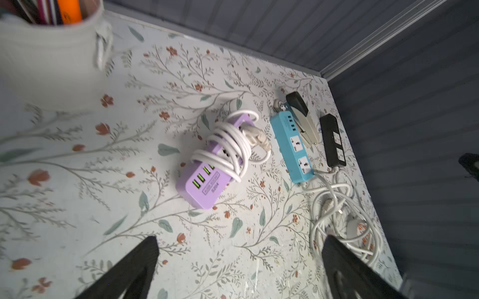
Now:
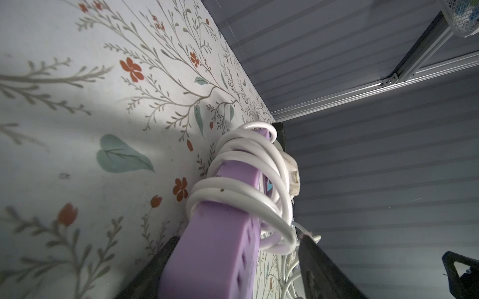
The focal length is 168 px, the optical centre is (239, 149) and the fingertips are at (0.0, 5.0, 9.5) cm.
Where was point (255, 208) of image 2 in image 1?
[205, 159]
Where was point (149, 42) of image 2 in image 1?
[169, 97]
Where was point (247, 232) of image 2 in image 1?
[202, 167]
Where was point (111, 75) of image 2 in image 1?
[157, 122]
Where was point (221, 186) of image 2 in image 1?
[195, 153]
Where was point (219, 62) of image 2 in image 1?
[223, 73]
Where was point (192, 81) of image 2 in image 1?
[198, 101]
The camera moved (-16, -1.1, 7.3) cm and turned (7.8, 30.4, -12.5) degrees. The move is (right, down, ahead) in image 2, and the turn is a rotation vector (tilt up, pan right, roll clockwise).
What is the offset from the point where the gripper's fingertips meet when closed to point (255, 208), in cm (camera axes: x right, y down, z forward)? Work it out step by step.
In image 1: (205, 159)
Lens distortion: small
Without the rotation = (205, 159) rotated by (-7.8, -30.4, 12.5) degrees = (82, 167)
Shift in x = 82 − 255 = -173 px
Pixels from centre = 82 − 239 = -157 px
Depth = (focal length × move right − pixels from centre × move ahead) ÷ shift = (168 × (-16) − (-157) × 7.3) ÷ (-173) = (-2688 − (-1146.1)) ÷ (-173) = -1541.9 ÷ (-173) = 8.9 cm
Right of the camera ≈ 0.9 cm
Down from the camera ≈ 2.9 cm
From the fingertips = (right, down, depth) − fingertips = (0.9, 2.9, 8.9) − (0.0, 5.0, 9.5) = (0.9, -2.1, -0.6) cm
Between the fingers? no
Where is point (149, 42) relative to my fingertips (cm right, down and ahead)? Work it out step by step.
In image 1: (169, 97)
Lens distortion: small
Without the rotation = (169, 97) rotated by (-7.8, -30.4, 12.5) degrees = (47, 71)
Shift in x = 47 − 149 = -102 px
Pixels from centre = 47 − 239 = -192 px
Depth = (focal length × move right − pixels from centre × move ahead) ÷ shift = (168 × (-16) − (-192) × 7.3) ÷ (-102) = (-2688 − (-1401.6)) ÷ (-102) = -1286.4 ÷ (-102) = 12.6 cm
Right of the camera ≈ -6.7 cm
Down from the camera ≈ -7.5 cm
From the fingertips = (right, down, depth) − fingertips = (-6.7, -7.5, 12.6) − (0.0, 5.0, 9.5) = (-6.7, -12.5, 3.1) cm
Between the fingers? no
